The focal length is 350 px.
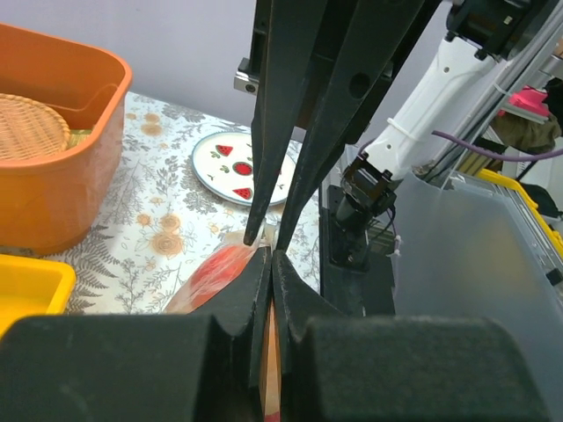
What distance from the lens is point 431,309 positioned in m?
0.556

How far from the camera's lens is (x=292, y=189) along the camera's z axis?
149mm

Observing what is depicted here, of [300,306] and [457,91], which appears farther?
[457,91]

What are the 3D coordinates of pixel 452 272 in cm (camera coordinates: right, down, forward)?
(32.9, 10.9, 63.4)

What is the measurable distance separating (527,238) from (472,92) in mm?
361

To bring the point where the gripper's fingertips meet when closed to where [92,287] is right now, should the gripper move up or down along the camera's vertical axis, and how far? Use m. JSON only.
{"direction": "down", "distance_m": 0.072}

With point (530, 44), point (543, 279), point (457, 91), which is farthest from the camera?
point (543, 279)

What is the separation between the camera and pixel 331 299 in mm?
513

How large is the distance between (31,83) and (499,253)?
2.981 ft

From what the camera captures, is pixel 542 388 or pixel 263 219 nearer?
pixel 263 219

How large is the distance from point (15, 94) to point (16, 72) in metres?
0.037

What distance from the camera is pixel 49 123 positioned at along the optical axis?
0.497 m

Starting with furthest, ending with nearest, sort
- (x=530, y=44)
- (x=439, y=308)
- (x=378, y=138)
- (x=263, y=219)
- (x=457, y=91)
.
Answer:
(x=530, y=44), (x=439, y=308), (x=378, y=138), (x=457, y=91), (x=263, y=219)

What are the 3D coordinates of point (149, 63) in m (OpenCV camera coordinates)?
(-0.272, -0.326, 0.741)

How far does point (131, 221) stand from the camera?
507mm

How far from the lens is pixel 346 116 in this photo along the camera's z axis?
0.139 meters

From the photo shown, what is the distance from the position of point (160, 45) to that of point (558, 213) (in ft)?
8.209

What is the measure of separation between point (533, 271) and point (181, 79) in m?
0.856

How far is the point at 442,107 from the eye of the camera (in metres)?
0.453

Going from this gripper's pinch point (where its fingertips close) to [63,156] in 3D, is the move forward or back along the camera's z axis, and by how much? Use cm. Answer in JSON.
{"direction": "forward", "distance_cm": 17.7}

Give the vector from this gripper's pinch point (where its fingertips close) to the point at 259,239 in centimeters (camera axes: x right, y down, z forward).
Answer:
(-0.6, -0.6, 1.6)

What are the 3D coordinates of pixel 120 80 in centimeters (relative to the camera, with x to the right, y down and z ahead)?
(-22.2, -19.2, 49.1)

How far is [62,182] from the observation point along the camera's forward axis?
350 mm

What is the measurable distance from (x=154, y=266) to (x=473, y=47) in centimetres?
48.8

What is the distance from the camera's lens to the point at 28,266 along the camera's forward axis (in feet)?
1.160

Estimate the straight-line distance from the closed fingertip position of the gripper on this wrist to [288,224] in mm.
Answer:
16
